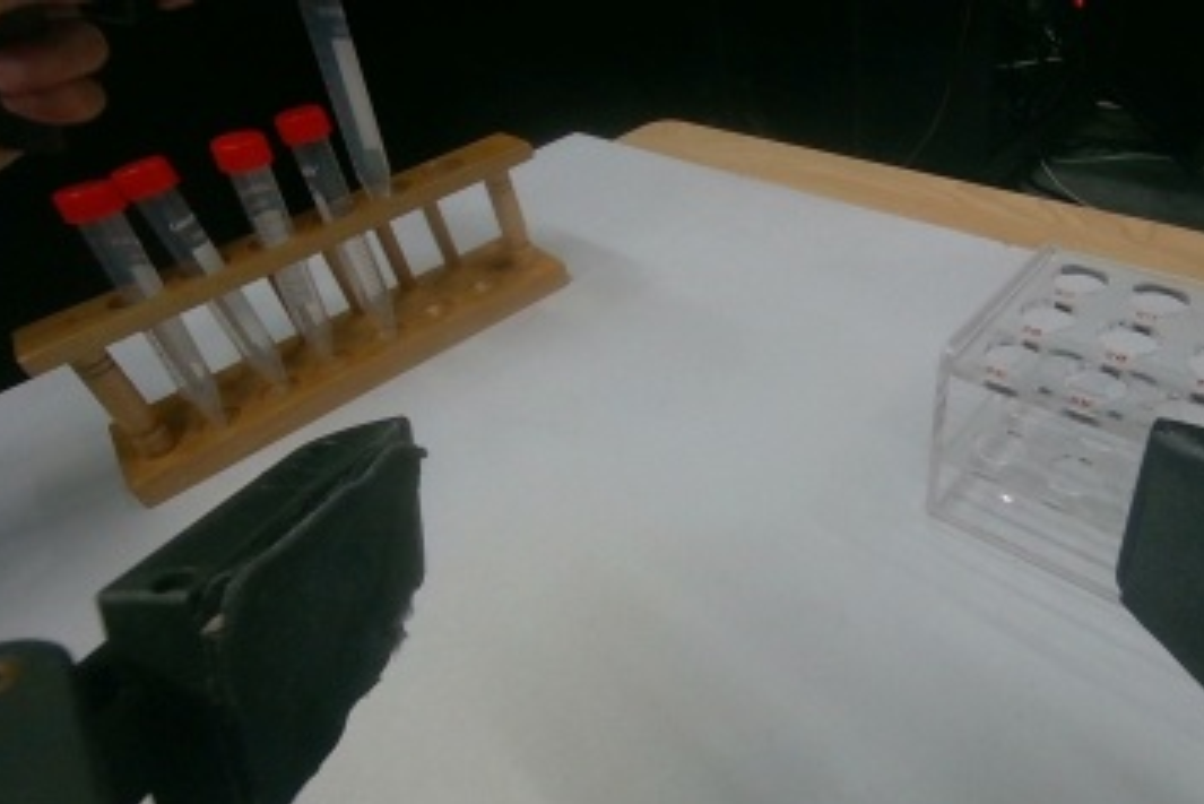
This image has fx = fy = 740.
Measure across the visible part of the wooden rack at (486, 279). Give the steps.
Real span ~ 21.9 cm
Opposite edges: (107, 408), (528, 236)
Span in pixels = sqrt((528 - 107)**2 + (408 - 236)**2) = 455 px
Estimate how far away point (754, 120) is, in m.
1.620
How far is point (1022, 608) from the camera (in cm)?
23.4
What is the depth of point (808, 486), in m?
0.288
